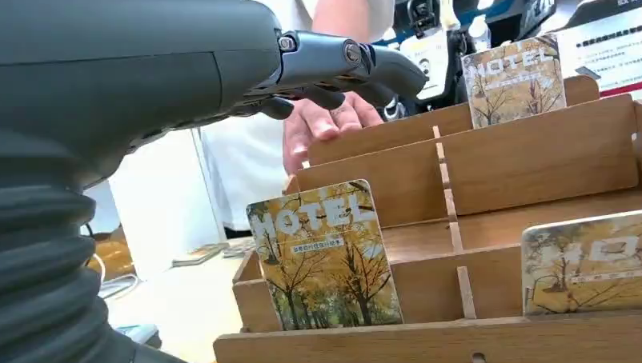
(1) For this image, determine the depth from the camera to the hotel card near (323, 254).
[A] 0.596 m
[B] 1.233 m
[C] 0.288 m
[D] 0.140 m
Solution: [D]
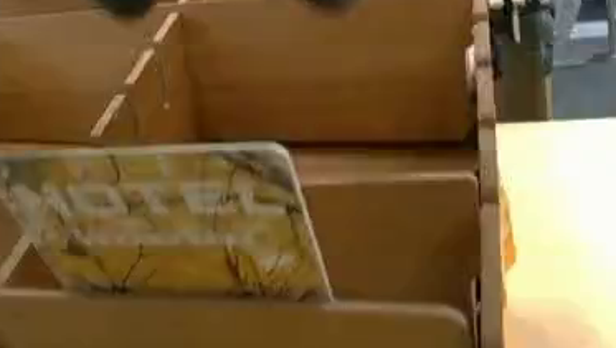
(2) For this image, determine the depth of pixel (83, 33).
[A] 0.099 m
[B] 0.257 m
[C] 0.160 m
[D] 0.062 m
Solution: [B]
